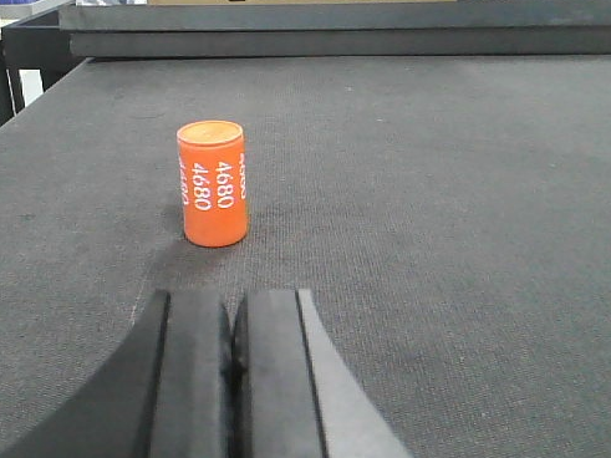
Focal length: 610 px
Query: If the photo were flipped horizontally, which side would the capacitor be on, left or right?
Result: right
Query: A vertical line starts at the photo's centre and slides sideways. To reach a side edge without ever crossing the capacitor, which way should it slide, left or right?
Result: right
